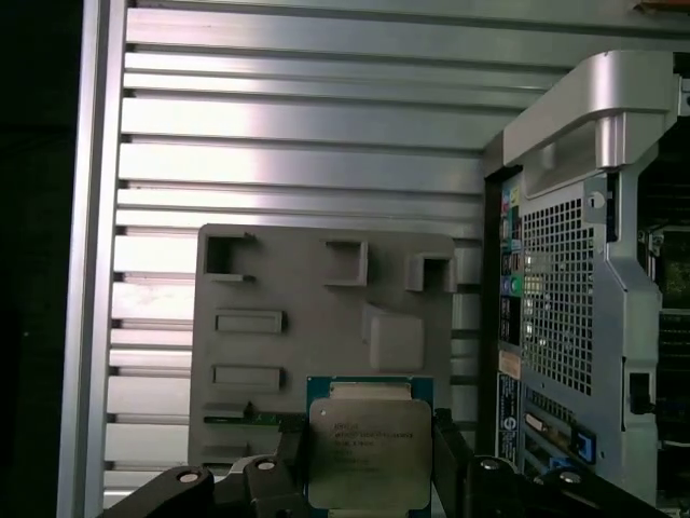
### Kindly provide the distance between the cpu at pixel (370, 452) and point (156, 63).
Around 0.371 m.

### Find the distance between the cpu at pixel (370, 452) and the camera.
Depth: 0.147 m.

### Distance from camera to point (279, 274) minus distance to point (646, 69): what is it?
Point (279, 274) sits 0.154 m further back.

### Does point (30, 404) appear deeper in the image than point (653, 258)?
Yes.

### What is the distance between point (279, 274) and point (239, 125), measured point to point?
About 0.134 m.

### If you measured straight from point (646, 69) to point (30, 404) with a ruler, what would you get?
1.471 m or so.

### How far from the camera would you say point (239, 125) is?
Point (239, 125) sits about 0.371 m away.

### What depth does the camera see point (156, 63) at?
The camera is 0.371 m from point (156, 63).

